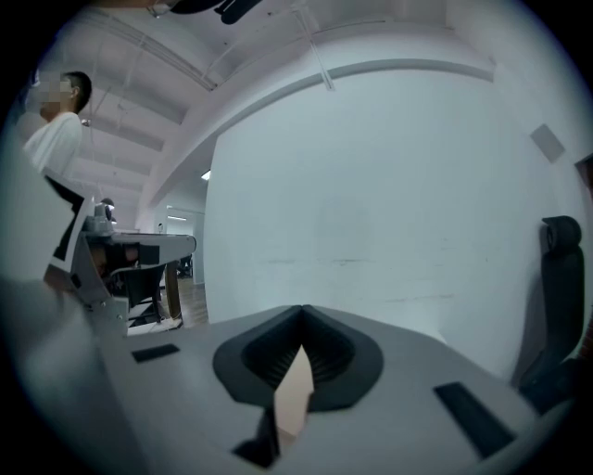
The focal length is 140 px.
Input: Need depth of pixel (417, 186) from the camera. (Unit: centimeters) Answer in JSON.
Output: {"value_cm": 41.3}
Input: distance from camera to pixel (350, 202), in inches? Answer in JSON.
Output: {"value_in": 20.4}
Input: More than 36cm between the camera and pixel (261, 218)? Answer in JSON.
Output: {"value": true}
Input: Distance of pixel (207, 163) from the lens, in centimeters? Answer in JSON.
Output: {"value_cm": 141.2}
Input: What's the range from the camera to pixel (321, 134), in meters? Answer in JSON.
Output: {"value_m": 0.596}
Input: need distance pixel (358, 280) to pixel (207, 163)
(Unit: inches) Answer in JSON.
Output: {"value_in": 76.2}
